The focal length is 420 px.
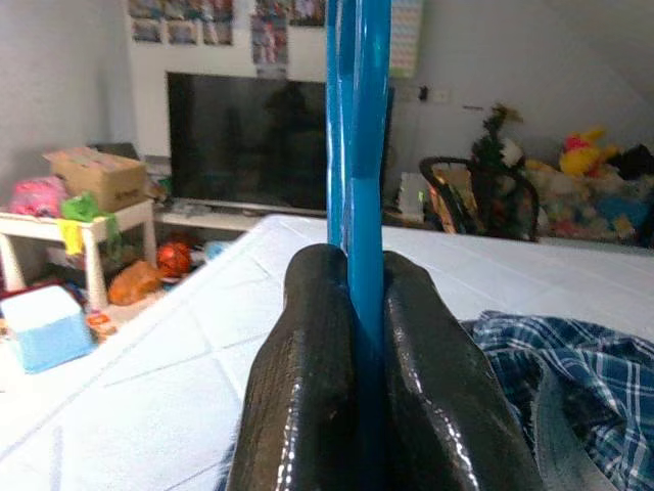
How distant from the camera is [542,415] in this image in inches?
8.62

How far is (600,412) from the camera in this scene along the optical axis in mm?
214

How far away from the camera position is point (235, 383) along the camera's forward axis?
325 millimetres

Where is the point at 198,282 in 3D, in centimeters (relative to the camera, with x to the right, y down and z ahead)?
(-15.8, 4.6, 49.6)

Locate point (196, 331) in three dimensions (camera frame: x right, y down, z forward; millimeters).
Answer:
(-126, 83, 392)

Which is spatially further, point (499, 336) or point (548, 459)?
point (499, 336)

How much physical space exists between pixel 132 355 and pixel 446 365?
351mm

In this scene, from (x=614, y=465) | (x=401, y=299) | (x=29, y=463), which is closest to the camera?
(x=401, y=299)

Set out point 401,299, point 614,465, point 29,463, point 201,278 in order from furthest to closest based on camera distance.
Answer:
point 201,278 → point 29,463 → point 614,465 → point 401,299

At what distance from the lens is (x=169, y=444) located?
26.3cm

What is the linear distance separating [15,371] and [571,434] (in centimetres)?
168.3

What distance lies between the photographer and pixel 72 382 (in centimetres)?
31.2

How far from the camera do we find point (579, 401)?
22.2 cm

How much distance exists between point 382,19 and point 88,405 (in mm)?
319

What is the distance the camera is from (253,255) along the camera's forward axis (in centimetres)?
59.9

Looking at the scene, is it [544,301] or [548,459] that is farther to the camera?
[544,301]

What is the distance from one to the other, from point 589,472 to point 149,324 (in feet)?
1.185

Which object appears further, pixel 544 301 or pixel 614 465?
pixel 544 301

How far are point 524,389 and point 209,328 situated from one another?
28.1 cm

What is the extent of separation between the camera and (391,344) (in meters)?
0.067

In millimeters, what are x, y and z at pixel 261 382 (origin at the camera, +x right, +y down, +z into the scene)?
(-10, 20, 61)

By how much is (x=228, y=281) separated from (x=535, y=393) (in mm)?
368

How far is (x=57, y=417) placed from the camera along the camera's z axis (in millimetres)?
276
